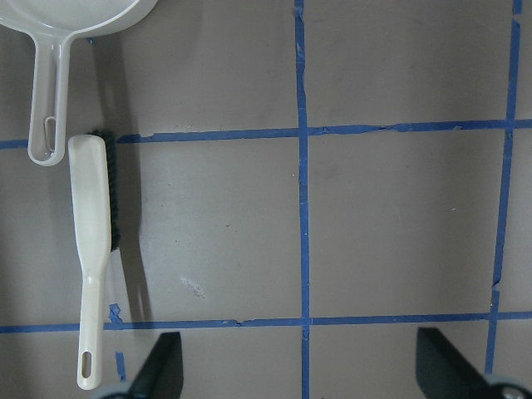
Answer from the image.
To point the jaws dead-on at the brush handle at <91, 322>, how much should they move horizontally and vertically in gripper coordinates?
Left: 204 millimetres / down: 104 millimetres
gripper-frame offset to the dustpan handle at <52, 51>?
Left: 228 millimetres / up: 180 millimetres / forward: 246 millimetres
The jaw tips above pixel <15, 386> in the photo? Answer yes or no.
Yes
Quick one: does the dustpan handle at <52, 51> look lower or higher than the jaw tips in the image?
Higher
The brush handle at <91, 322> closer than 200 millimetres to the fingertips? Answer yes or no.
No
